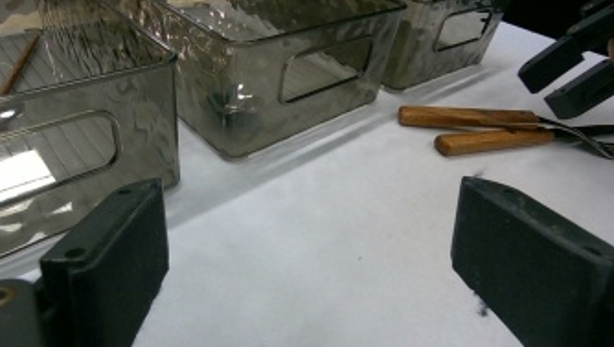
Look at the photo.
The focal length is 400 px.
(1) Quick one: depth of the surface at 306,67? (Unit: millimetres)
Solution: Roughly 351 mm.
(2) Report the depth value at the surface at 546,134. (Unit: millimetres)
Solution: Roughly 308 mm.
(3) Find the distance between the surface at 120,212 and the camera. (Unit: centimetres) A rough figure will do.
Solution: Roughly 8 cm.
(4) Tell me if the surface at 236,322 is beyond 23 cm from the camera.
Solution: No.
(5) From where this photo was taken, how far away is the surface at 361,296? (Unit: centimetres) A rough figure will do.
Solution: Roughly 18 cm.
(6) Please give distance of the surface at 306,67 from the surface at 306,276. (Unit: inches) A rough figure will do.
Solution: Roughly 9 in.
